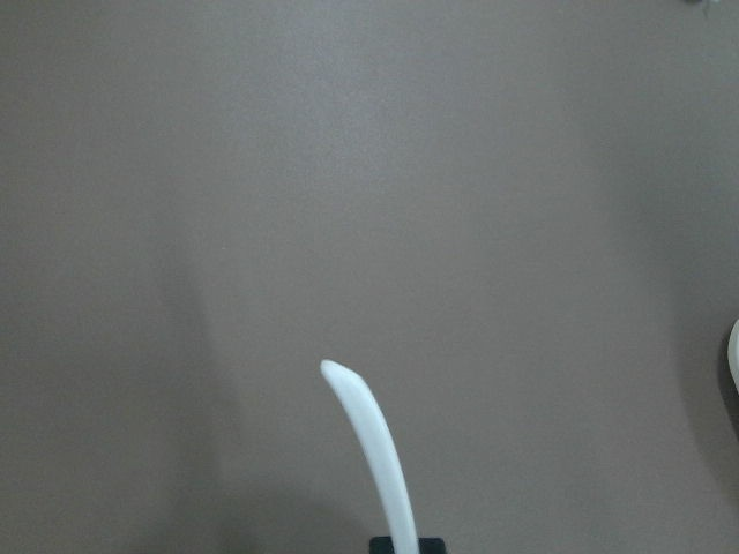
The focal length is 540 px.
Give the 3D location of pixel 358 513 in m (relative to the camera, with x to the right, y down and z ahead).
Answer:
(-0.005, 0.108, 0.249)

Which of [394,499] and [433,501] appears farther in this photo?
[433,501]

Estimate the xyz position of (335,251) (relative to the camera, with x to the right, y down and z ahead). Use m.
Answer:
(-0.017, -0.015, 0.271)

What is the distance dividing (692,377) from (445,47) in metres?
0.238

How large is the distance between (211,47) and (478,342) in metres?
0.206

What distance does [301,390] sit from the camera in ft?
0.831

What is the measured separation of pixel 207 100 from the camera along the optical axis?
27.0 centimetres

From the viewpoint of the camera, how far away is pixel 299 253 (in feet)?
0.874

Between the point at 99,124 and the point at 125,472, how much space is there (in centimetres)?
16.0

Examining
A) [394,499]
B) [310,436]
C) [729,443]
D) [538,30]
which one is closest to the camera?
[394,499]

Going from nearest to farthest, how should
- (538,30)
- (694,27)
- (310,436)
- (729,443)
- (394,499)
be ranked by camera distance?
1. (394,499)
2. (310,436)
3. (729,443)
4. (538,30)
5. (694,27)

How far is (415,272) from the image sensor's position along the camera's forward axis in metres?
0.279

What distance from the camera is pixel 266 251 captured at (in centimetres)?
26.2

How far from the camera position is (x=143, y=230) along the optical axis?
0.821 feet

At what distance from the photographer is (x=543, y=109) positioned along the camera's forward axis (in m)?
0.321

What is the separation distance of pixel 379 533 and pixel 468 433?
0.210 ft

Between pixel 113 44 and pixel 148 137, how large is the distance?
0.170 ft

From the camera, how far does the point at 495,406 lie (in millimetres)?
276

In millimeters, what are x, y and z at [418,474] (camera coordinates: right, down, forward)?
(23, 94, 259)

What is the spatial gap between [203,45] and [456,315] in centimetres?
19.1

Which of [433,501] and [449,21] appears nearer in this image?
[433,501]

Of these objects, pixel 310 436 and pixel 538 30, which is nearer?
pixel 310 436

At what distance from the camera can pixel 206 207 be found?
26.0 centimetres
